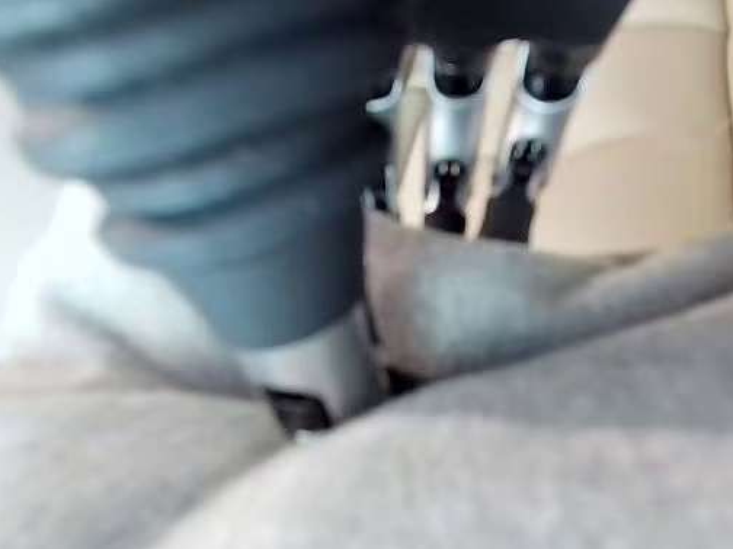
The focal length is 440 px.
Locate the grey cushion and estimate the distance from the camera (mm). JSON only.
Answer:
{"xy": [578, 458], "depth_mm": 58}

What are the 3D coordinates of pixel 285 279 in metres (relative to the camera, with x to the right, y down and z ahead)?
(-0.011, 0.001, 0.061)

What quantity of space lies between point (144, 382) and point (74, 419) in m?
0.012

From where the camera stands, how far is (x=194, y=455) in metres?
0.073

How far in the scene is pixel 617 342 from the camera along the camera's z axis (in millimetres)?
69

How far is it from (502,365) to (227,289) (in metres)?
0.047

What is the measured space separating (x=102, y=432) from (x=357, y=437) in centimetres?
4.4

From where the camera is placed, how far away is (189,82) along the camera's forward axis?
49 millimetres

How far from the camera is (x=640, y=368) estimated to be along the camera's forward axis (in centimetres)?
6.4

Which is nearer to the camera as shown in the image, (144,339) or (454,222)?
(144,339)

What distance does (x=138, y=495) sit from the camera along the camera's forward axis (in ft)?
0.222

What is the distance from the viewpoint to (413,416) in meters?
0.068

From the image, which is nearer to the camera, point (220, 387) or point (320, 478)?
point (320, 478)

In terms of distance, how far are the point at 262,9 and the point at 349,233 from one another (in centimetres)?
2.9

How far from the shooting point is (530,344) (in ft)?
0.246

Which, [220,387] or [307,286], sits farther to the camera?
[220,387]

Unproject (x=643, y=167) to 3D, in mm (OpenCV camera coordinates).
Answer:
(272, -105, 422)

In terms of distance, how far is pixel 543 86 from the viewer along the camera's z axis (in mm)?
115
